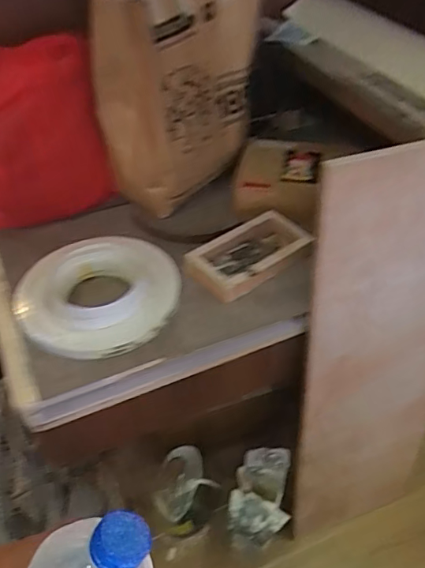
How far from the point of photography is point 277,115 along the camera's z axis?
1.33m

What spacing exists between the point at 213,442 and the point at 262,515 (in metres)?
0.37

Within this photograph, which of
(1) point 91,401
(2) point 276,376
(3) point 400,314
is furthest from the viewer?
(2) point 276,376

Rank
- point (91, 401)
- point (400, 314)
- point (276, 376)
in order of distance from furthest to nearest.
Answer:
point (276, 376) > point (400, 314) > point (91, 401)

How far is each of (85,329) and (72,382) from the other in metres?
0.09

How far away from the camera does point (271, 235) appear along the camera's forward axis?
1.01 m

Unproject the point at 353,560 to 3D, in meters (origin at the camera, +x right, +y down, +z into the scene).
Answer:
(0.392, 0.767, 1.288)

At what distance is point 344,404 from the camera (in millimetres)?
994

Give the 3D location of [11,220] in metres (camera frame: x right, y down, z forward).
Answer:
(-0.406, -0.126, 1.010)

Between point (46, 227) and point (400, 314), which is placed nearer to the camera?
point (400, 314)

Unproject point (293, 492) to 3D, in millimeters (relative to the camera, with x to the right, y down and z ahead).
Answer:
(201, 516, 1164)

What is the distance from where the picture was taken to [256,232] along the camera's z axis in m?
0.99

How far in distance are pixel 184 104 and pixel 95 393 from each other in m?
0.55

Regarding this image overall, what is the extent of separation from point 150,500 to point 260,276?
0.78 metres

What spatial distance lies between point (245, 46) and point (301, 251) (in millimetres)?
412

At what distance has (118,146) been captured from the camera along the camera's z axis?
0.97 m

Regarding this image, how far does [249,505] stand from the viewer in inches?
45.75

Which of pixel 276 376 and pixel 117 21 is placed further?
pixel 276 376

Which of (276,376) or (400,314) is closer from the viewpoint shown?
(400,314)

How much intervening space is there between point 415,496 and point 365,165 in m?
1.12

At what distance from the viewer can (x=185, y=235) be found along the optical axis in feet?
3.38

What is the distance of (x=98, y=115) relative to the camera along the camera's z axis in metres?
0.94

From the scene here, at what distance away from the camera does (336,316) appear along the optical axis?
87.7 centimetres
